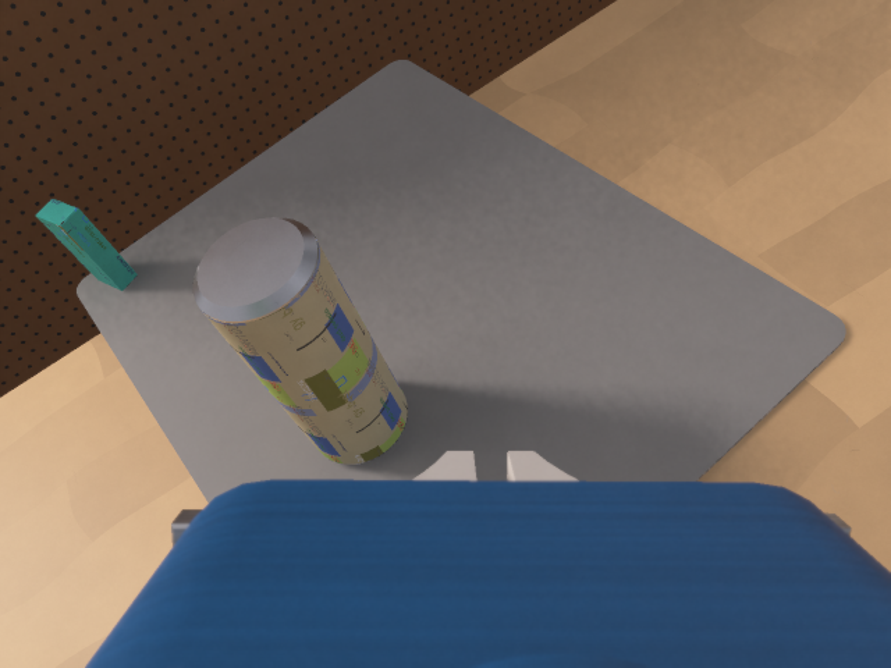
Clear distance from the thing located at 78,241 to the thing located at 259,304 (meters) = 0.188
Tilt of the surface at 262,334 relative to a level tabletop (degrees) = 90
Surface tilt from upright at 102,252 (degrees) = 0
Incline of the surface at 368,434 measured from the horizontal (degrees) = 90
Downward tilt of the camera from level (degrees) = 52
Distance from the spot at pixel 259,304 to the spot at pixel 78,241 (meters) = 0.248
